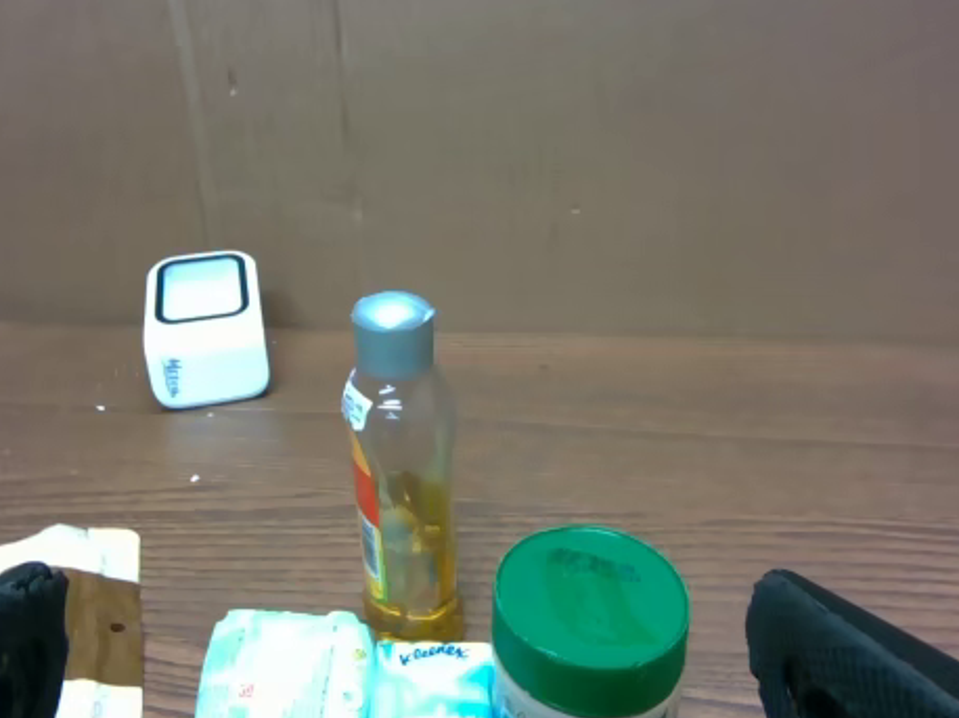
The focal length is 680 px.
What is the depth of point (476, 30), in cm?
52.5
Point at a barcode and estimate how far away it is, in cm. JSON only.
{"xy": [367, 526], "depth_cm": 28.8}
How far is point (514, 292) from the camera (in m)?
0.607
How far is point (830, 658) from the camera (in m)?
0.076
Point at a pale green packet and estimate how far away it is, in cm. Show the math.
Location: (287, 666)
Edge pixels: (204, 670), (369, 670)
Size in the image = 369 − 204 = 165 px
Real size ≈ 6.8 cm
Distance from the camera = focal length × real size ÷ size in the image = 680 × 6.8 ÷ 165 = 28.0 cm
